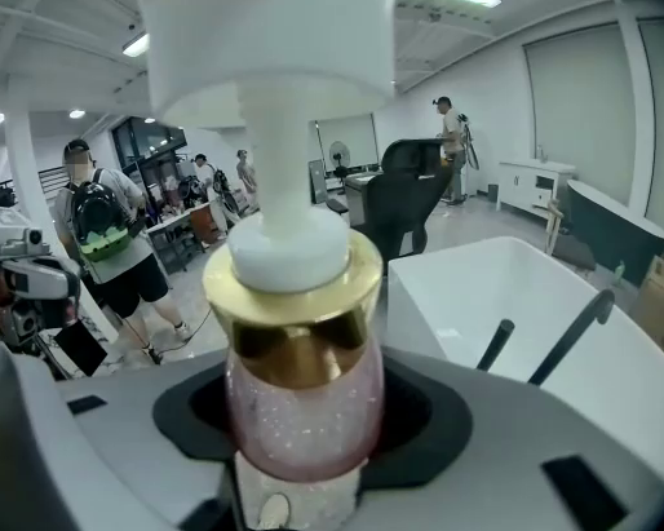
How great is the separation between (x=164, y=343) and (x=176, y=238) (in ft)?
6.485

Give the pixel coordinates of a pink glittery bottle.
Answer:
[305, 414]

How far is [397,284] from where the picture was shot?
78.3 centimetres

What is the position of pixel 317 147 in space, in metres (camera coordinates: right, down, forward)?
(-0.367, -3.373, 5.056)

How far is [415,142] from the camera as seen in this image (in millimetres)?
699

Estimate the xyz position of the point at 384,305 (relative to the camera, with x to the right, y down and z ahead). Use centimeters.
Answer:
(38.1, 29.1, 140.7)

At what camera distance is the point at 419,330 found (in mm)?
616

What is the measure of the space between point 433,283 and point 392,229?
0.452 metres

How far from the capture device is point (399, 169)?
2.600 ft

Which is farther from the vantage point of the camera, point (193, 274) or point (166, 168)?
point (166, 168)

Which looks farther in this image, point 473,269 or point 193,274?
point 193,274

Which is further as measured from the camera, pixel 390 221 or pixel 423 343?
pixel 390 221

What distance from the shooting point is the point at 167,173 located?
4.507 metres

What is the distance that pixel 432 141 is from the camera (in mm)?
688

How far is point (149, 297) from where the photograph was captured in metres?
1.130

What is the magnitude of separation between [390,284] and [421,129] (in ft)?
17.943

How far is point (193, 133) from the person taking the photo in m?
4.139

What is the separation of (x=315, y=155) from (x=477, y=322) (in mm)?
5757
